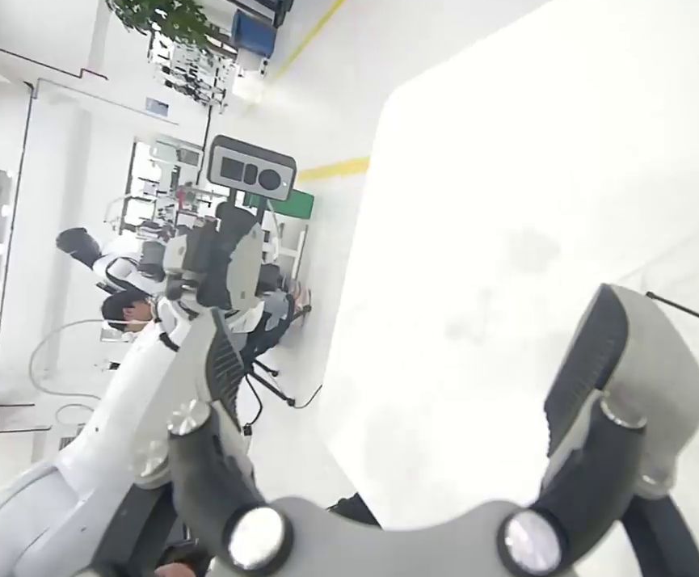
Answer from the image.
Along the camera's viewing axis, the spot at pixel <233, 512> is 0.07 m out.
From the viewpoint of this photo, the spot at pixel <66, 65> is 5.83 m away.
Relative to the camera, the spot at pixel <305, 426> sits at a depth of 2.51 m.
In this image, the depth of the spot at pixel <652, 217> is roughly 0.22 m.
Seen from the camera, the spot at pixel <10, 133> lies at a depth of 6.07 m.
The depth of the spot at pixel <293, 263> is 3.14 m.
